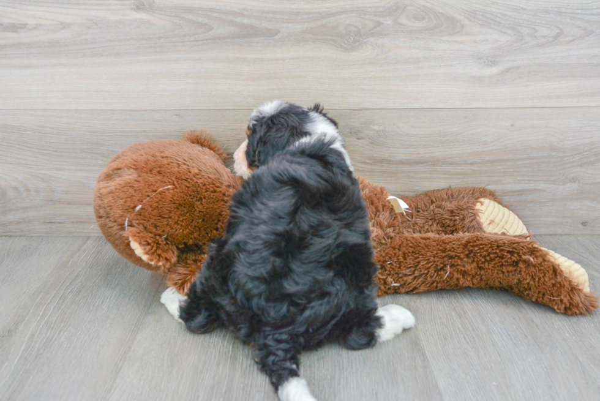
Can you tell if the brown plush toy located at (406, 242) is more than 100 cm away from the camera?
No
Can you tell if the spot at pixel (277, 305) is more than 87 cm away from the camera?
No
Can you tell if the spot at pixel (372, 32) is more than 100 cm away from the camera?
No
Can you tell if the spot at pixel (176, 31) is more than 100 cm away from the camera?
No
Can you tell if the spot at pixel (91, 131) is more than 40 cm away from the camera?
Yes
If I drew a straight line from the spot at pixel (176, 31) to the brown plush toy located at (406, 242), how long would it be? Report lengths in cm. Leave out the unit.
37.8
